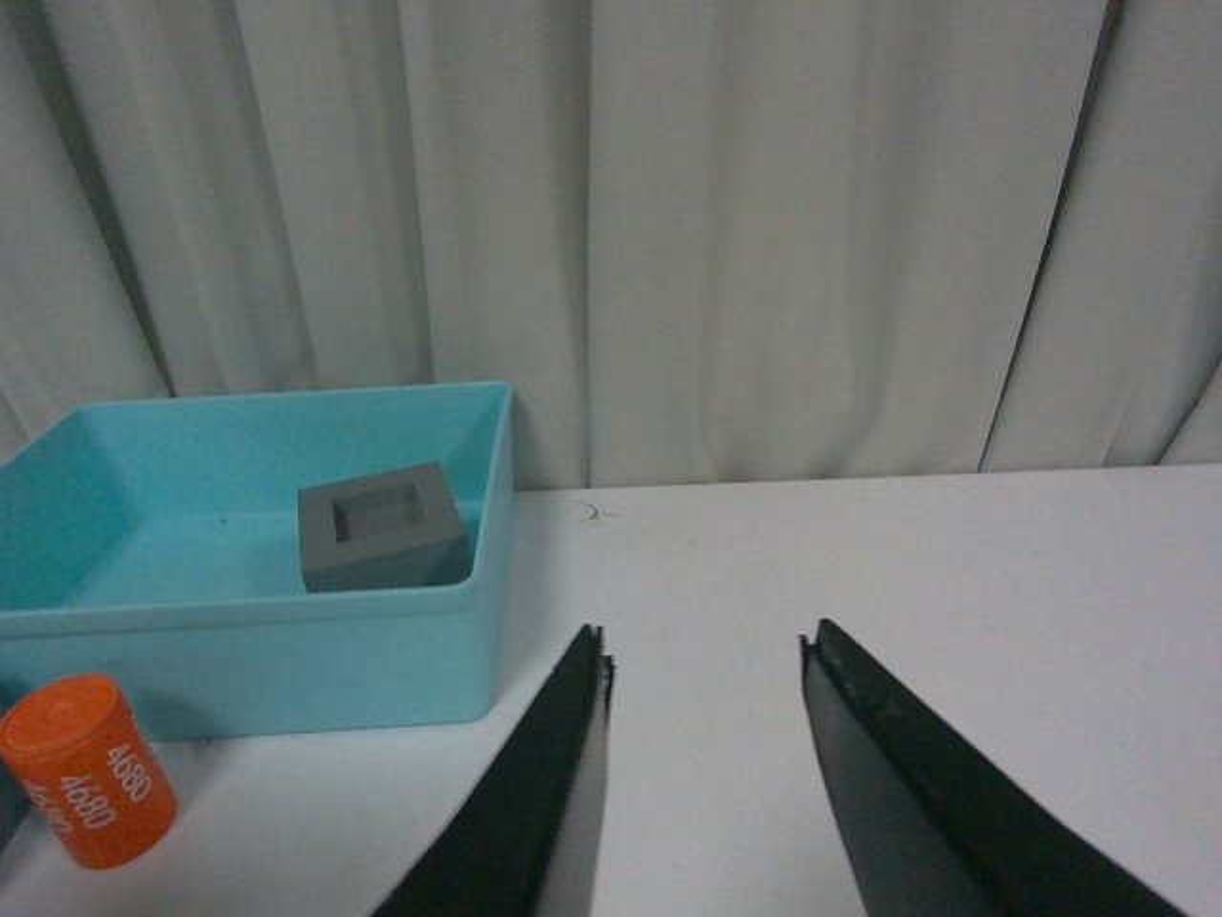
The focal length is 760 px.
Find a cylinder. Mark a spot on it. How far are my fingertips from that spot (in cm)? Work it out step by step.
Where the fingertips would meet: pixel (673, 638), depth ≈ 10.0 cm
Cylinder: pixel (86, 768), depth ≈ 31.9 cm
Ahead = object depth - fingertip depth = 31.9 - 10.0 = 21.9 cm
Right of the fingertips ≈ -23.1 cm
Down from the fingertips ≈ 10.5 cm
Total distance = √(ahead² + right² + down²) = √(21.9² + (-23.1)² + 10.5²) = 33.5 cm
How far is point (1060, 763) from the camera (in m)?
0.389
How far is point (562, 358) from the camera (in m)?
0.556
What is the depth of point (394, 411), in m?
0.558
